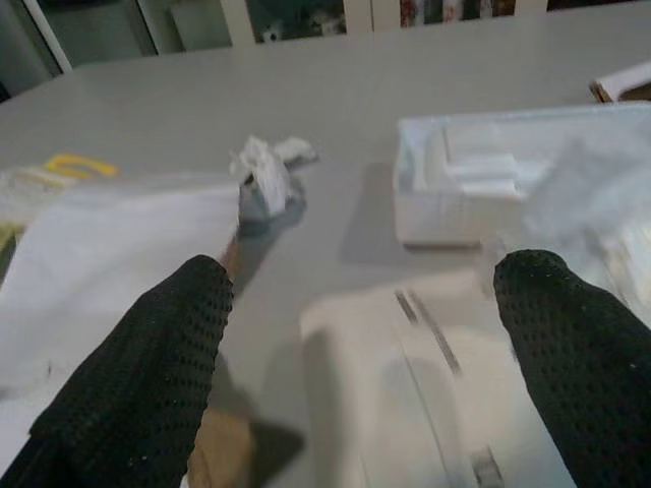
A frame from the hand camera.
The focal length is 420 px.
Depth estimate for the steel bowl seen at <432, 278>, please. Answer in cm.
Steel bowl not found.

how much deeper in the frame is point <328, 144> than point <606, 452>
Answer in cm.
26.3

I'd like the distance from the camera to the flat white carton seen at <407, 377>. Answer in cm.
13.2

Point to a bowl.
Not found.

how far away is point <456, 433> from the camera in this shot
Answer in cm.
11.7

